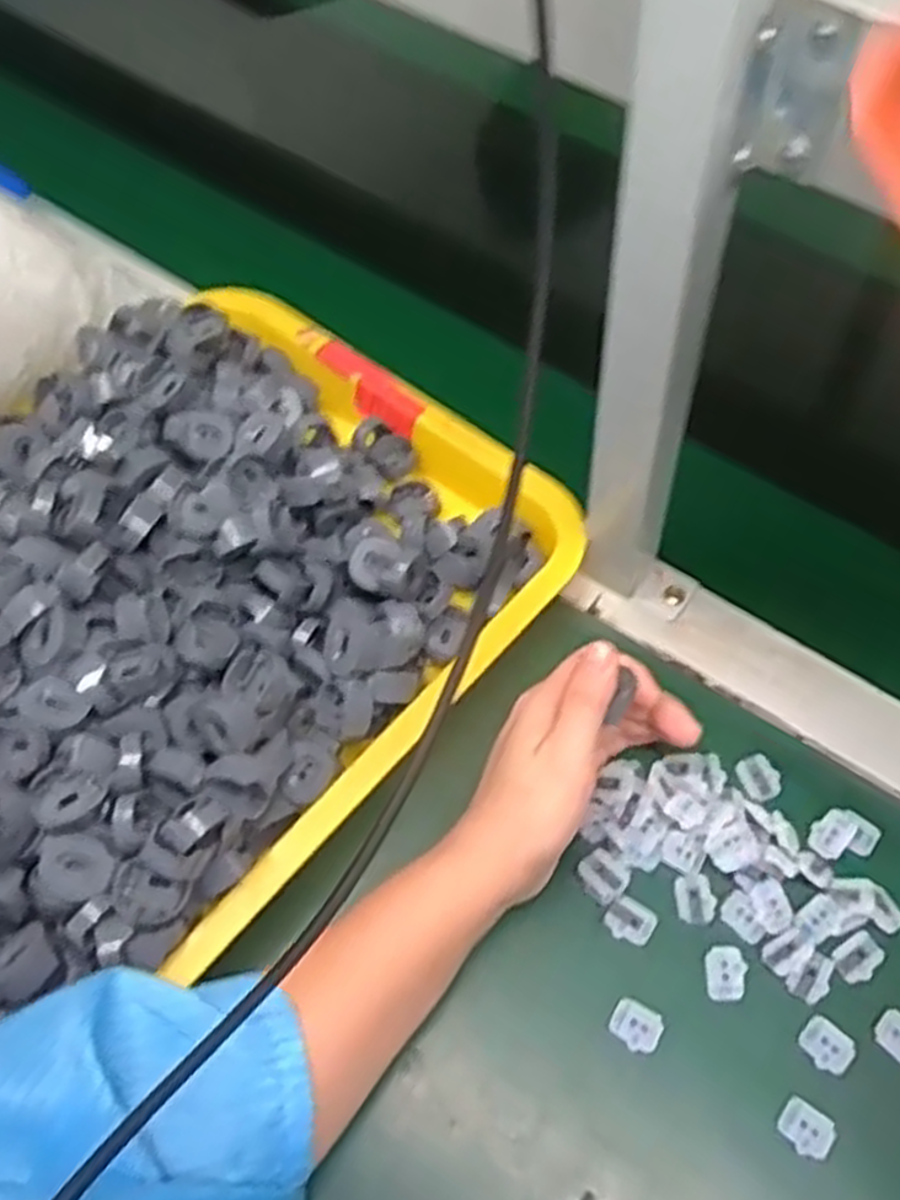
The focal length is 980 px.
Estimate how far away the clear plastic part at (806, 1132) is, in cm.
40.1
